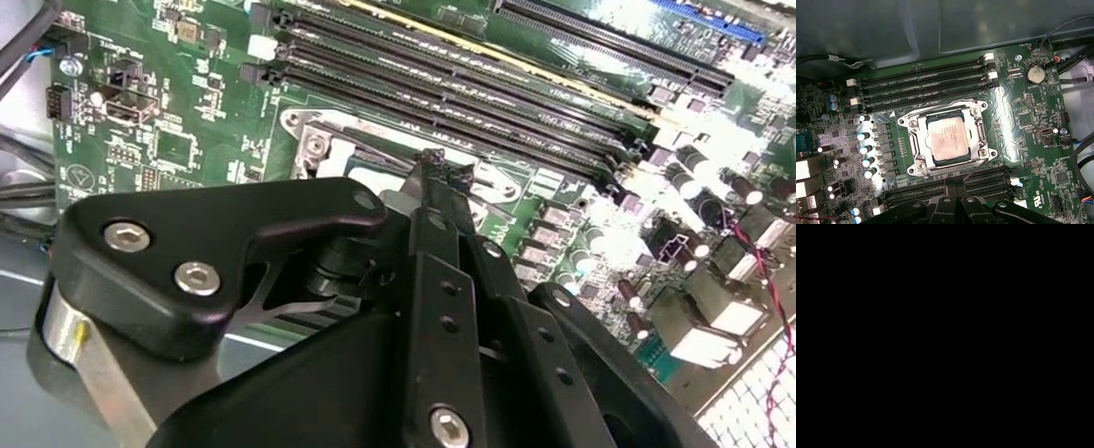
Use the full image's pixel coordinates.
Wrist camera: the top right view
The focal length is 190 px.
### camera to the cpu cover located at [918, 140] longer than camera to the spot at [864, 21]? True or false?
True.

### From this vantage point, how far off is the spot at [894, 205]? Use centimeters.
About 20 centimeters.

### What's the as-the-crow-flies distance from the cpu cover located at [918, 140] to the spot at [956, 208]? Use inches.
About 4 inches.

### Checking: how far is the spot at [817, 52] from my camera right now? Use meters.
About 0.15 meters.

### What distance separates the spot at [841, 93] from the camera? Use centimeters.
About 21 centimeters.

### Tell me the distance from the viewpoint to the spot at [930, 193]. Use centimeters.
About 20 centimeters.

